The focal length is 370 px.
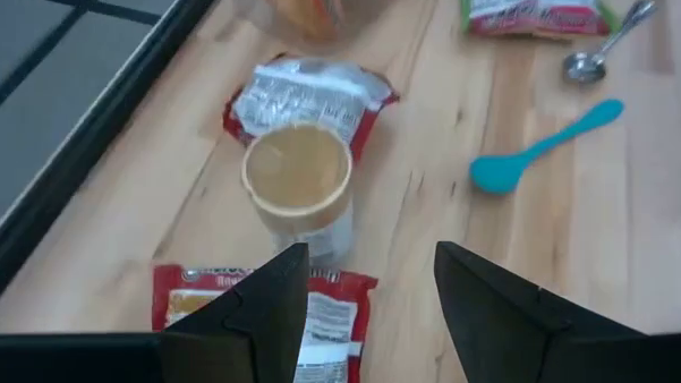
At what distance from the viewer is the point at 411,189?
0.307m

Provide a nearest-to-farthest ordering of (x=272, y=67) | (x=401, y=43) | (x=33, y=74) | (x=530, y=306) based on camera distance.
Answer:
(x=530, y=306) → (x=272, y=67) → (x=401, y=43) → (x=33, y=74)

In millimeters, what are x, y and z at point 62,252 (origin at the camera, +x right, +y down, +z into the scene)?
(-221, 48, 291)

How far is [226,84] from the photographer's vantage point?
14.47 inches

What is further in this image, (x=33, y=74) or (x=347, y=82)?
(x=33, y=74)

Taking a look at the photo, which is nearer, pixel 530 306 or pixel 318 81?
pixel 530 306

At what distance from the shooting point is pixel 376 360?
9.76 inches

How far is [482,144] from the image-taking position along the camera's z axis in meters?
0.324

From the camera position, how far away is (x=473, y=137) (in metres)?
0.328

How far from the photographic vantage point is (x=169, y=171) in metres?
0.323

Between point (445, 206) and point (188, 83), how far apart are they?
277 mm

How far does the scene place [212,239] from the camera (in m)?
0.292

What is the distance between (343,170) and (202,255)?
15.8cm

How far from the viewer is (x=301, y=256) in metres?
0.094

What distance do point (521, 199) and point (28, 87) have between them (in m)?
2.011

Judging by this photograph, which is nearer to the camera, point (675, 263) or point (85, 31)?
point (675, 263)

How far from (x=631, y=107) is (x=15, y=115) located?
2000mm

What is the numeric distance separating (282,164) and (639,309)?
27.1 cm

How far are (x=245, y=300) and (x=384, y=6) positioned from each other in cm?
41.6

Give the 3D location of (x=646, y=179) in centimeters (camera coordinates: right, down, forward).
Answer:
(25.8, -1.0, 30.3)

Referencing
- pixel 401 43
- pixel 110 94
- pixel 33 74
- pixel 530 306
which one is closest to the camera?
pixel 530 306

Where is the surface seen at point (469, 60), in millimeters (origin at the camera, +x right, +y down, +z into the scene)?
(131, -133, 371)

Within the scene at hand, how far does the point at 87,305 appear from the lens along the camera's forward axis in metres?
0.272
